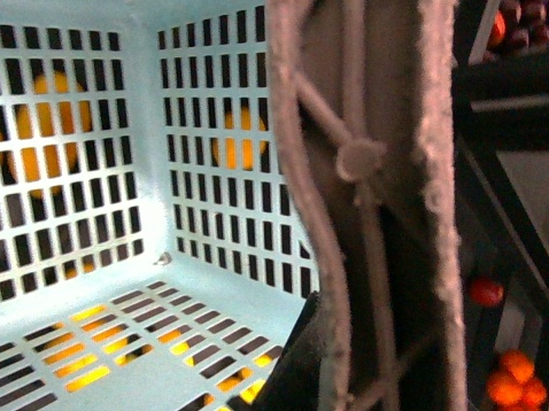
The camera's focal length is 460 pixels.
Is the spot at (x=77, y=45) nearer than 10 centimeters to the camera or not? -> No.
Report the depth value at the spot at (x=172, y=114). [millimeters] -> Close to 326 millimeters.
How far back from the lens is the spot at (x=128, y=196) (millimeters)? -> 349 millimeters or so.
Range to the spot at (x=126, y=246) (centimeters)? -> Roughly 36 centimeters from the viewpoint.
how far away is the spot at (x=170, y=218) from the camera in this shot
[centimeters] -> Approximately 36 centimeters.
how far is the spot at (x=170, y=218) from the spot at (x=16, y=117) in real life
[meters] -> Estimated: 0.13 meters.
